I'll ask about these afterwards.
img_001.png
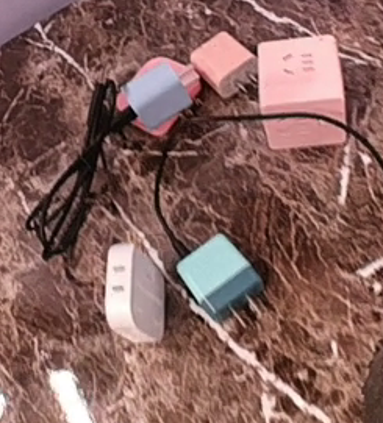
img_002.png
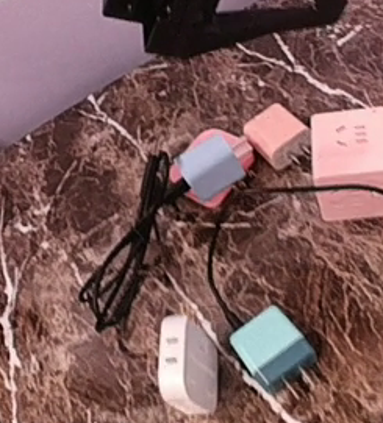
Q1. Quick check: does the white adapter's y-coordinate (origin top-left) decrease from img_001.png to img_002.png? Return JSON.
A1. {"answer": "no"}

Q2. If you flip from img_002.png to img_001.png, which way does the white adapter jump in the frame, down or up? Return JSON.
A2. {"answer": "up"}

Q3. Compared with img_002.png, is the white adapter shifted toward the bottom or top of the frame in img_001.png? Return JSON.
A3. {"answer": "top"}

